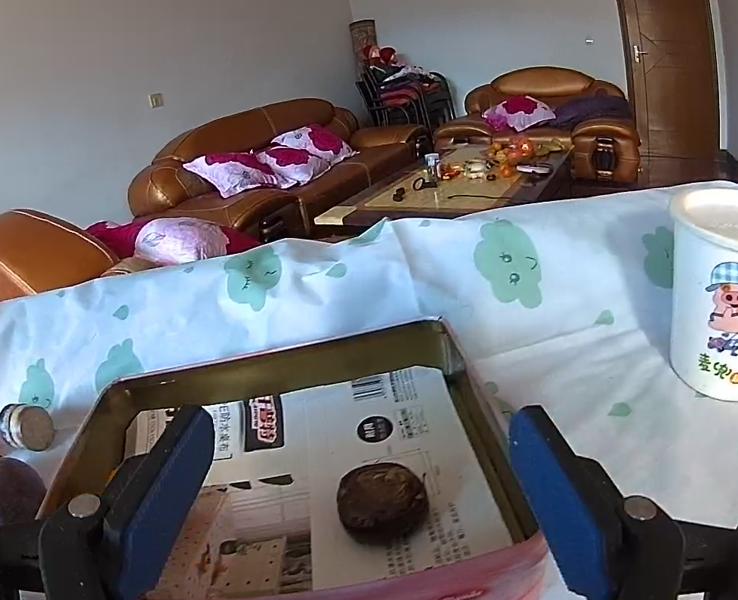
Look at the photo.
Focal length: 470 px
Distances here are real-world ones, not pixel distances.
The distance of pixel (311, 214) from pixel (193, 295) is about 211 centimeters.
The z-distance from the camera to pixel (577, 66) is 344 centimeters.
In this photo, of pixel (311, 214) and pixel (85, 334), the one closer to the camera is pixel (85, 334).
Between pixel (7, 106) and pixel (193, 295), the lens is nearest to pixel (193, 295).
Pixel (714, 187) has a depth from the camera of 22 centimeters.
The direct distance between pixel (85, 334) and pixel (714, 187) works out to 45 centimeters.
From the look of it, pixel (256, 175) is 235 centimeters from the camera.
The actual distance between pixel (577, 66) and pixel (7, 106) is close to 424 centimeters.
